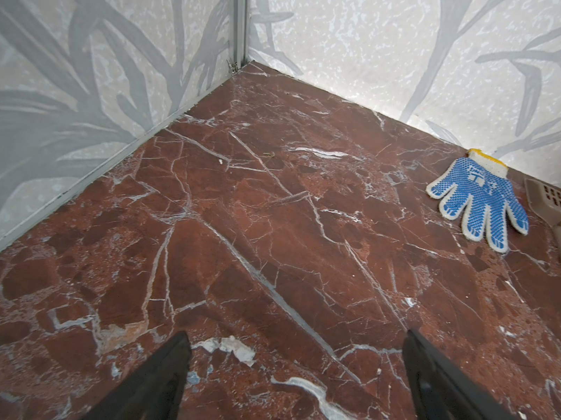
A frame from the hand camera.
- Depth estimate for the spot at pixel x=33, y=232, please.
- Around 23.5 centimeters.
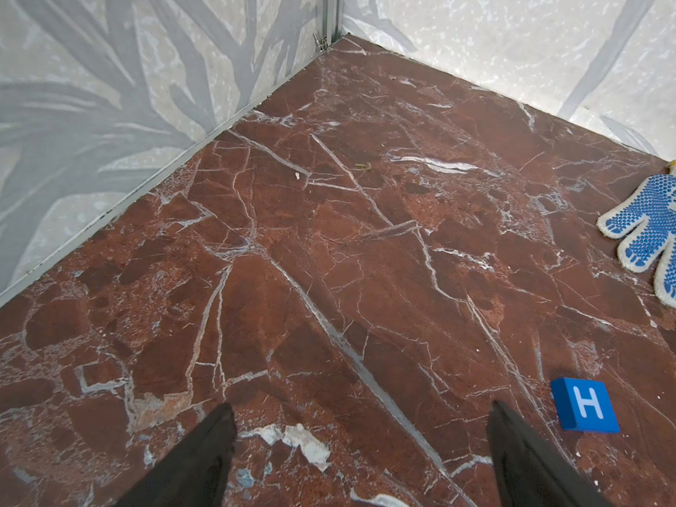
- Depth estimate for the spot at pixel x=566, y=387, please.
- Around 19.6 centimeters.
